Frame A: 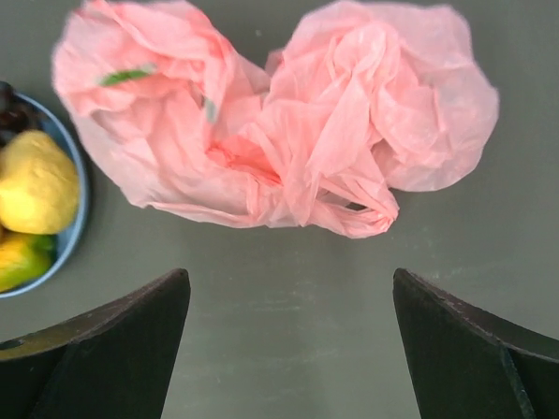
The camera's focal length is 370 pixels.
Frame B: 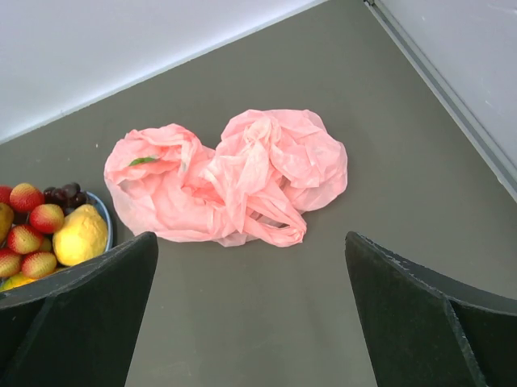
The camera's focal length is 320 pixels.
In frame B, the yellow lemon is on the left.
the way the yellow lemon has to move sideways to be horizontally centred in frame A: right.
